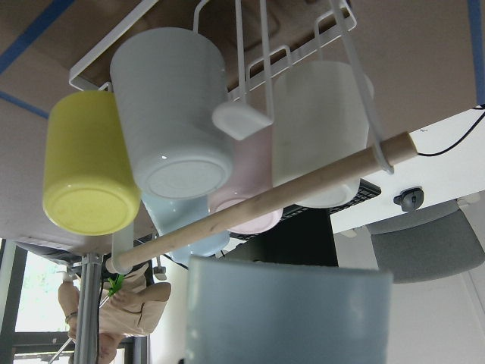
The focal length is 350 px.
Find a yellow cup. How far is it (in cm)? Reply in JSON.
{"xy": [92, 192], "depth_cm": 20.9}
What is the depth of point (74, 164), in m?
0.21
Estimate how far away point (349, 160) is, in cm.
18.5
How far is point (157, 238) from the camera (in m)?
0.26
